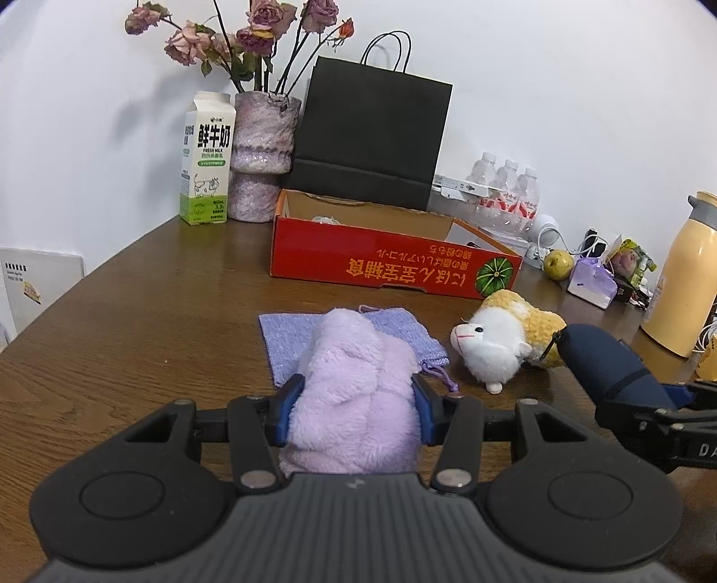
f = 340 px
pixel (473,453) camera depth ... 69 mm.
pixel (244,538) camera depth ... 41 mm.
pixel (378,30) camera depth ... 530 mm.
pixel (119,292) camera depth ... 272 mm.
pixel (555,406) camera depth ... 238 mm.
pixel (535,246) camera depth ... 717 mm.
pixel (360,326) camera depth ... 144 mm.
d(pixel (473,453), pixel (535,246)) ... 779 mm.
